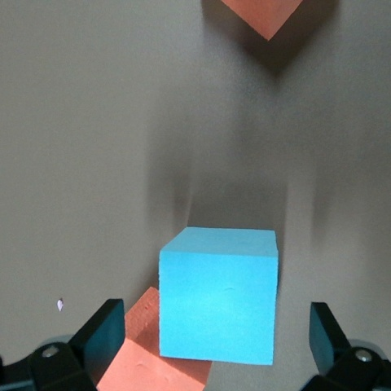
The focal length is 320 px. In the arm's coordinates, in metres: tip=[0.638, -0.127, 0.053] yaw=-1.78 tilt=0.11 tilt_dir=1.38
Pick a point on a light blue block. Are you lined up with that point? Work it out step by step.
Light blue block: pixel (218, 305)
Where the gripper would land: (217, 318)
Gap right in the picture ≈ 0.001 m
Gap up in the picture ≈ 0.007 m
Picture right, in the arm's axes = (cos(yaw), sin(yaw)) = (cos(-1.78), sin(-1.78)) = (-0.208, -0.978)
Picture up, in the arm's axes = (-sin(yaw), cos(yaw)) = (0.978, -0.208)
Move = gap right * picture right + gap up * picture up = 0.001 * (-0.208, -0.978) + 0.007 * (0.978, -0.208) = (0.007, -0.002) m
Goal = tip + move = (0.638, -0.127) + (0.007, -0.002) = (0.645, -0.129) m
Distance to move = sqrt(0.007^2 + (-0.002)^2) = 0.007 m
Lined up (within 0.02 m)? 0.007 < 0.02, so yes
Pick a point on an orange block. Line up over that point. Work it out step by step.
Orange block: pixel (149, 359)
Where the gripper would land: (217, 318)
Gap right in the picture ≈ -0.040 m
Gap up in the picture ≈ -0.026 m
Picture right, in the arm's axes = (cos(yaw), sin(yaw)) = (cos(-1.78), sin(-1.78)) = (-0.208, -0.978)
Picture up, in the arm's axes = (-sin(yaw), cos(yaw)) = (0.978, -0.208)
Move = gap right * picture right + gap up * picture up = -0.040 * (-0.208, -0.978) + (-0.026) * (0.978, -0.208) = (-0.017, 0.045) m
Goal = tip + move = (0.638, -0.127) + (-0.017, 0.045) = (0.621, -0.082) m
Distance to move = sqrt((-0.017)^2 + 0.045^2) = 0.048 m
Lined up before the move (within 0.02 m)? 0.048 >= 0.02, so no
